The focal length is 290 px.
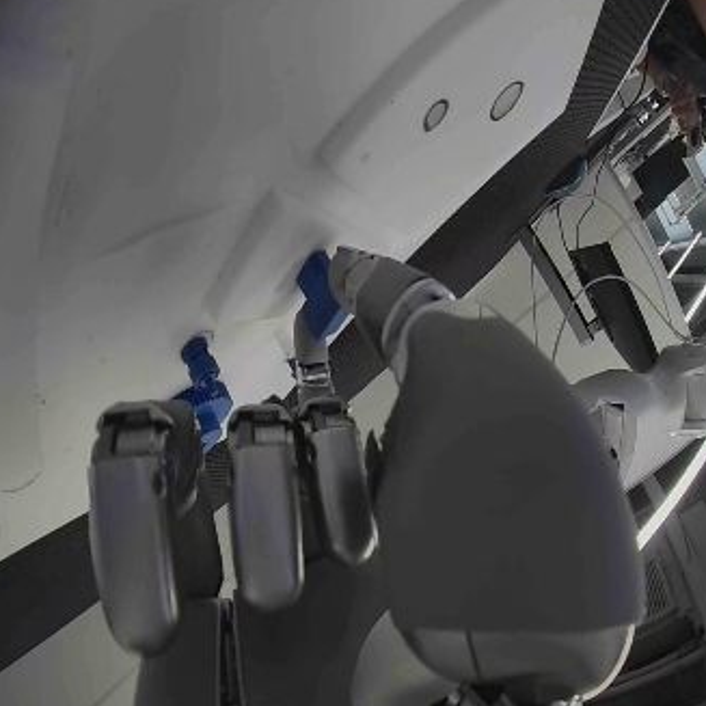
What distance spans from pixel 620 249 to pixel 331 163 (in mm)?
1388

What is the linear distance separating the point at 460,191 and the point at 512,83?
8.2 cm

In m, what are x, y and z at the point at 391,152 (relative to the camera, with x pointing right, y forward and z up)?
(0.014, 0.107, 0.065)

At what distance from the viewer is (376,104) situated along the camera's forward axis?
0.084m

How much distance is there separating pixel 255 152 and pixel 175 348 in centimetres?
8.0

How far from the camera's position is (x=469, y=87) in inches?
3.73

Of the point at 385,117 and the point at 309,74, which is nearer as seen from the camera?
the point at 309,74

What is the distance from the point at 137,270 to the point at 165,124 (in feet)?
0.127

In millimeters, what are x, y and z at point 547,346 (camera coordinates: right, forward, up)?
(857, 1110, 36)

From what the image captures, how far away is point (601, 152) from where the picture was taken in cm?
39.3

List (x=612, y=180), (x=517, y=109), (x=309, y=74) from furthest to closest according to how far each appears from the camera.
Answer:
(x=612, y=180) → (x=517, y=109) → (x=309, y=74)

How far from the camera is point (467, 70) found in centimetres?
8.6

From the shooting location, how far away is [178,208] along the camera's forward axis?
7.2 centimetres

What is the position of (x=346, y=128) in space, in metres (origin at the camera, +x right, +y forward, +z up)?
(-0.003, 0.088, 0.060)

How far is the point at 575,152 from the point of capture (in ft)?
1.118

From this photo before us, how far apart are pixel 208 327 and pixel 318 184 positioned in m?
0.071

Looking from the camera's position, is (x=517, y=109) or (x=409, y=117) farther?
(x=517, y=109)

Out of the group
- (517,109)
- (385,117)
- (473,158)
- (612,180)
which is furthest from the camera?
(612,180)

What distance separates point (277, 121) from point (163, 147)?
0.104 feet

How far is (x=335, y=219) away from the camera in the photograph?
0.126 meters

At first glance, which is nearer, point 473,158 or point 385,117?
point 385,117

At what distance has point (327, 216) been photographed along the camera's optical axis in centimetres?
12.1

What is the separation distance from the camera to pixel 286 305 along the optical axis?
157mm
